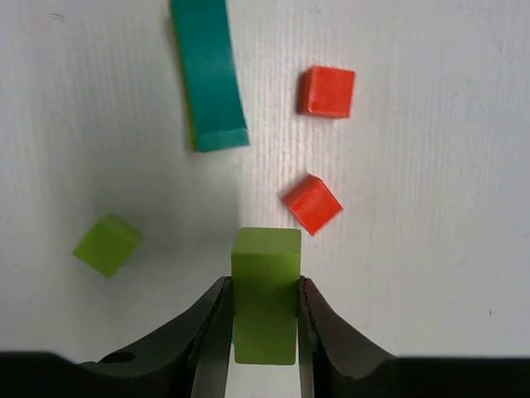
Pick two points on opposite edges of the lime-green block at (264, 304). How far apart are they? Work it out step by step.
Actual span ≈ 5.4 cm
Edges: (263, 364), (266, 228)
Apparent span = √((266 − 263)² + (364 − 228)²) = 136 px
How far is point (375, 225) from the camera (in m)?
0.264
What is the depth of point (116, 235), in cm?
21.5
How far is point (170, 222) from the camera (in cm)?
24.2
